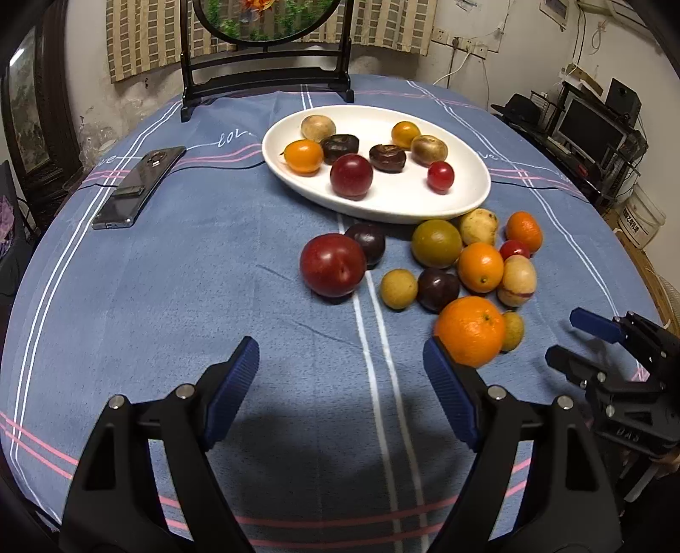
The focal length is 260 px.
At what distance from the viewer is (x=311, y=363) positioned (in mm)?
144

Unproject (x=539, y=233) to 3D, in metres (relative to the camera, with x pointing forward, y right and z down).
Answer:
(0.201, 0.197, -0.035)

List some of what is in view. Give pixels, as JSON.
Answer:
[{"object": "plate", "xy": [467, 200]}]

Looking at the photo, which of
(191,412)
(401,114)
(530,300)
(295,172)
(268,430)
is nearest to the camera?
(191,412)

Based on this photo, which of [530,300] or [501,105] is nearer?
[530,300]

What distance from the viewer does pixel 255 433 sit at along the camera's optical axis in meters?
0.114

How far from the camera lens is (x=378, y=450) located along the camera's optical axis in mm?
112

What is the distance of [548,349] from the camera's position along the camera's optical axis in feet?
0.431

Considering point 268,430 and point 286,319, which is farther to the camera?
point 286,319

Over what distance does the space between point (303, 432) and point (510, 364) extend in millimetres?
144

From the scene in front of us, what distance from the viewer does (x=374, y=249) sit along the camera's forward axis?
0.594 feet

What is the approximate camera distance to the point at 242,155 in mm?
278

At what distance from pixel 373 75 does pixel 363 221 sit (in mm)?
657

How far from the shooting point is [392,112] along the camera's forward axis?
0.333 meters

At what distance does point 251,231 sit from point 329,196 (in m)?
0.070

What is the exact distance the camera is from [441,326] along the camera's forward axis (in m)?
0.141

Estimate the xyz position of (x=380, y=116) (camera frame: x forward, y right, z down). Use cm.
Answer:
(33.5, 6.0, -22.6)

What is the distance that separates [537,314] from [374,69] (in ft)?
4.029
